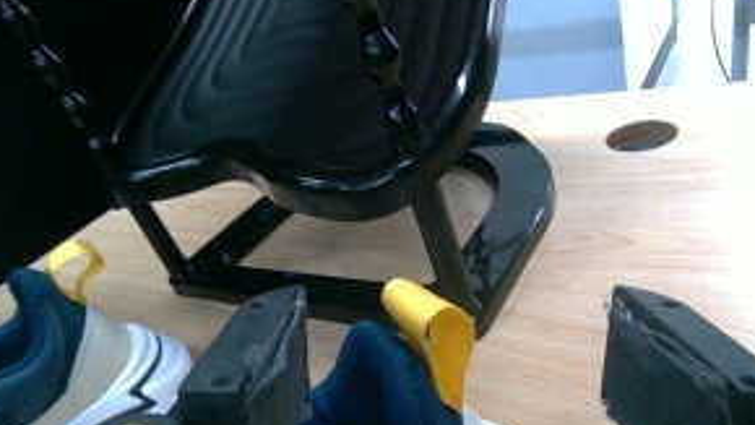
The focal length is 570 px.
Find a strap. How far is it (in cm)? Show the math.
Position in the image: (433, 322)
Endpoints: (418, 351), (469, 319)
Size in the image = √((469 - 418)² + (351 - 319)²) = 60 px
Actual size ≈ 1.6 cm
Depth = focal length × actual size / size in the image = 570 × 1.6 / 60 = 15.2 cm
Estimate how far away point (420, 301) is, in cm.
14.6
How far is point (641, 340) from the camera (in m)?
0.090
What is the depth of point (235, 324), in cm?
8.8
